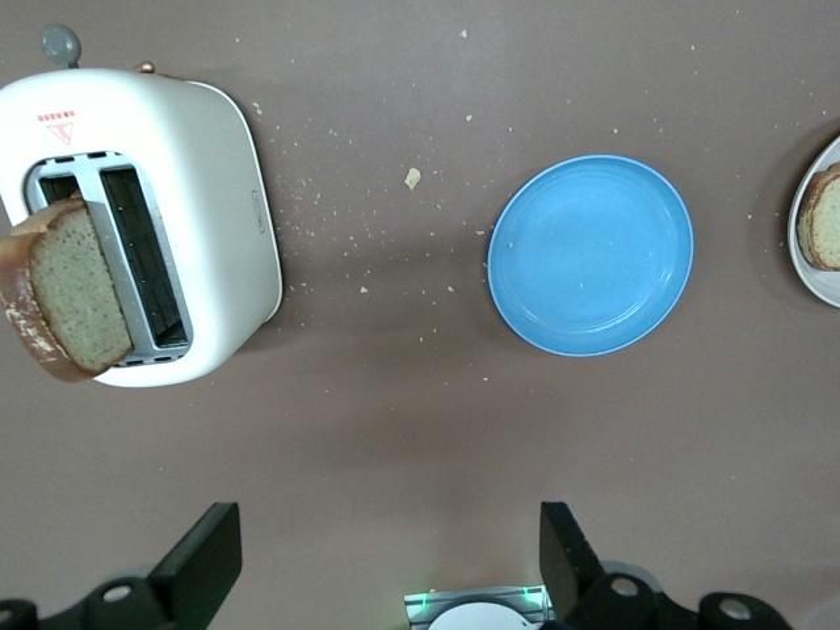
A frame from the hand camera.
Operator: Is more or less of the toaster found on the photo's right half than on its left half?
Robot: less
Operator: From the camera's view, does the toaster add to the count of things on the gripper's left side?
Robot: yes
